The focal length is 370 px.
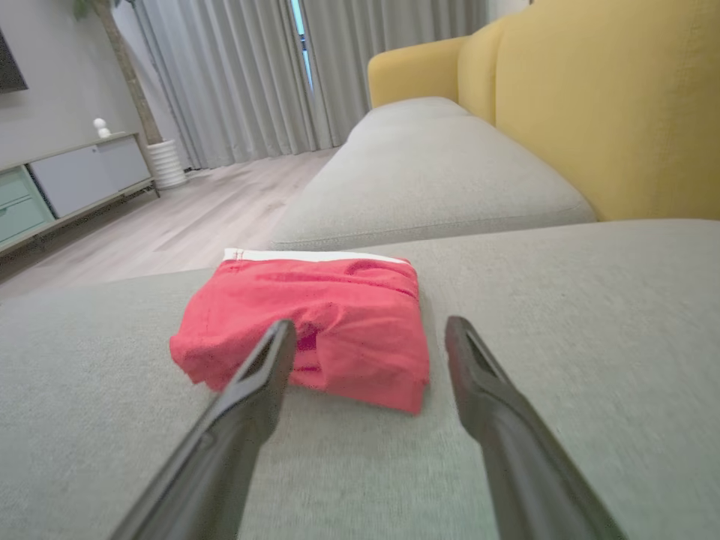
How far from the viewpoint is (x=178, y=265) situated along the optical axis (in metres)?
1.572

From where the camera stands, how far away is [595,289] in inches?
10.98

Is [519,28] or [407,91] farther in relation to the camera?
[407,91]

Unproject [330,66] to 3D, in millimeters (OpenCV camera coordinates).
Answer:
(-258, -1769, 3360)

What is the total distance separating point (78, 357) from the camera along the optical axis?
31.5 cm

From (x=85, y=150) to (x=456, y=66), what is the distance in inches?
92.92

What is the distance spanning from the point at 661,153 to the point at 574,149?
22.3 cm

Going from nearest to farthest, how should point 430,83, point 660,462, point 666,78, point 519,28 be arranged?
1. point 660,462
2. point 666,78
3. point 519,28
4. point 430,83

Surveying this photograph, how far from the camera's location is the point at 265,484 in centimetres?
17.9

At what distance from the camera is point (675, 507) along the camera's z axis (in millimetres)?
140

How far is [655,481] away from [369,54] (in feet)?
12.072

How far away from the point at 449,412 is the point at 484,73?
1.618m

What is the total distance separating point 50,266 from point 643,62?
2413 mm

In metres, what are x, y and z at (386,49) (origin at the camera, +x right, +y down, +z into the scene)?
(0.225, -1.854, 3.243)

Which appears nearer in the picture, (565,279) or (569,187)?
(565,279)

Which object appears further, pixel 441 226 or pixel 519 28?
pixel 519 28

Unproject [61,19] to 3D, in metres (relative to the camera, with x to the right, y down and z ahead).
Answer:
(-2.086, -1.749, 2.627)

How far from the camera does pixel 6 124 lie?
2.198 metres

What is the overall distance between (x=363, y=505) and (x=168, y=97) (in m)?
4.261

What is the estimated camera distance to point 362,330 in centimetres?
19.1

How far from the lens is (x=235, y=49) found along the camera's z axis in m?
3.388

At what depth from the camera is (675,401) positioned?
0.181 meters

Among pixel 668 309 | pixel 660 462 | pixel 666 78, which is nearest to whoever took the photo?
pixel 660 462
